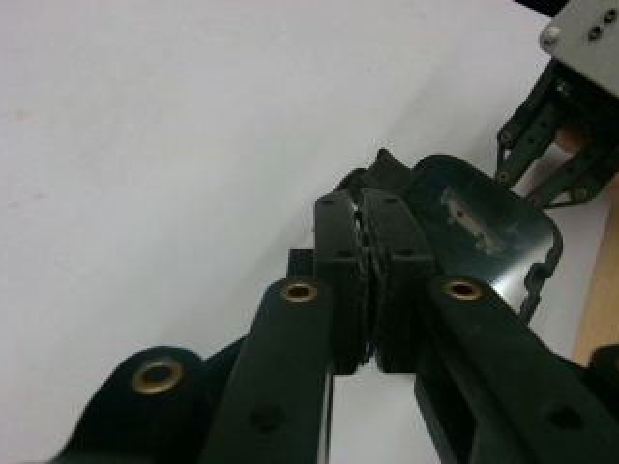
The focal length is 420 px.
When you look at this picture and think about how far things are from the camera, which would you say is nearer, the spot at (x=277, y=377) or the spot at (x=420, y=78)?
The spot at (x=277, y=377)
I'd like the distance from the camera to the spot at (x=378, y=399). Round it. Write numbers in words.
Twenty-two centimetres
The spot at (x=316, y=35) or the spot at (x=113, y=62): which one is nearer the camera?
The spot at (x=113, y=62)
